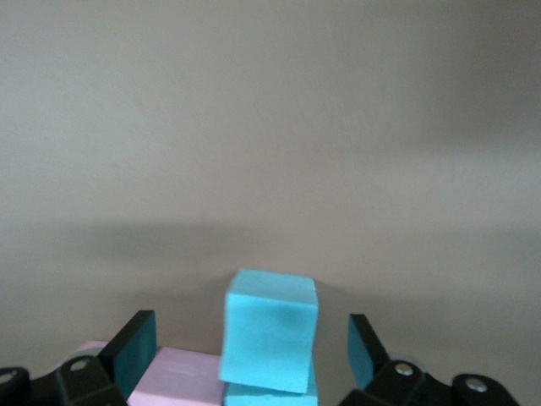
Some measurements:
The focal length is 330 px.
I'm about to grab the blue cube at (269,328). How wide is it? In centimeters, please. Looks like 6 centimeters.
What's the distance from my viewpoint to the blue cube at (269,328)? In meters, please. 0.21 meters.
